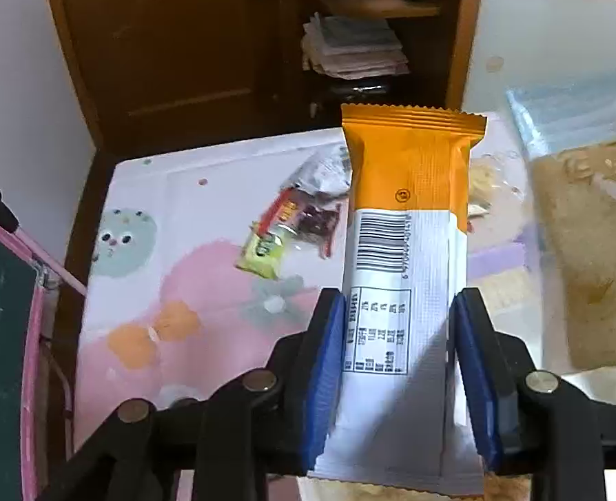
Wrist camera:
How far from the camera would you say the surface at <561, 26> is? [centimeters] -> 88.3 centimeters
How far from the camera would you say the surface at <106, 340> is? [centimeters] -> 43.2 centimeters
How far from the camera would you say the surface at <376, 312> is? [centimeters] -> 11.7 centimeters
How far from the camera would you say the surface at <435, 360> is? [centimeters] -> 10.8 centimeters
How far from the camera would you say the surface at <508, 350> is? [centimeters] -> 8.6 centimeters
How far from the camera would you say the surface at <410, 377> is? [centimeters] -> 10.8 centimeters
